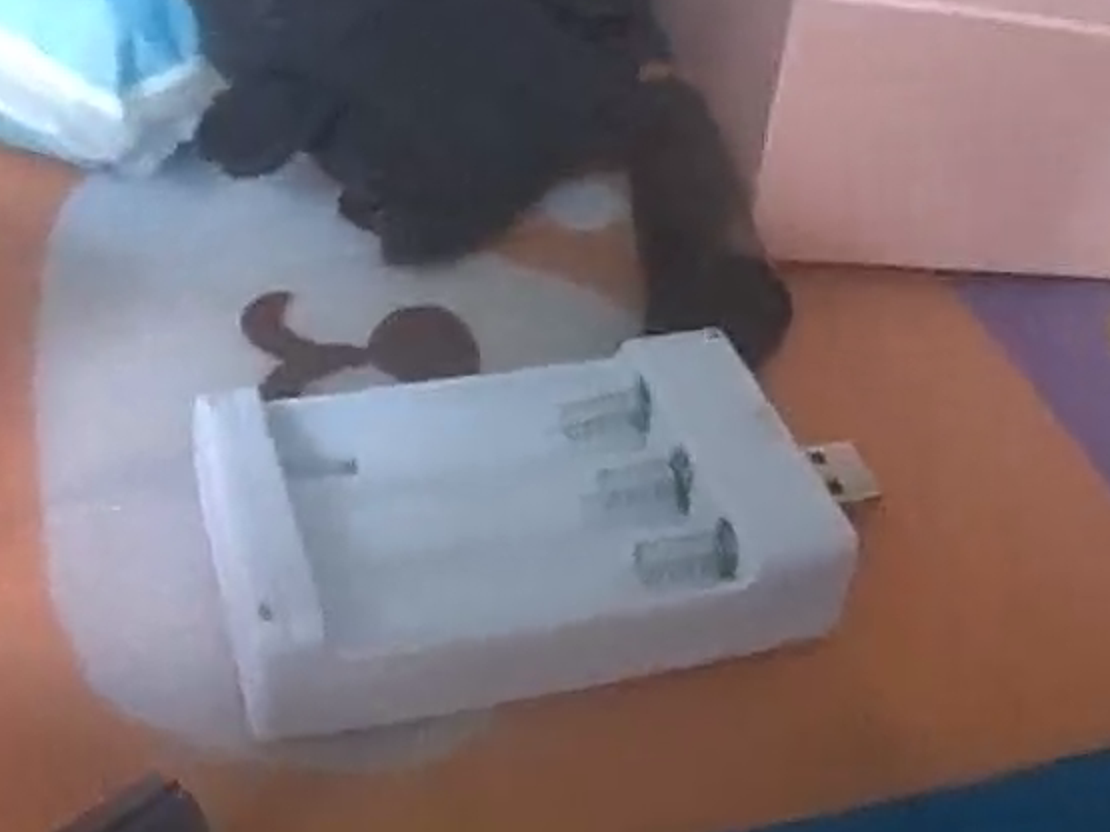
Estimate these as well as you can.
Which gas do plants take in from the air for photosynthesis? Carbon dioxide
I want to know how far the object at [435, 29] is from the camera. 21.7 cm.
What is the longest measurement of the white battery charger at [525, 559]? 7.7 cm.
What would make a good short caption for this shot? An empty USB battery charger waits on a bright orange surface.
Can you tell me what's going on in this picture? An empty white battery charger with a USB plug lies on a colourful, mostly orange surface, with a dark object and a pink box-like object behind it.
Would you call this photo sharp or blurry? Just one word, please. Blurry
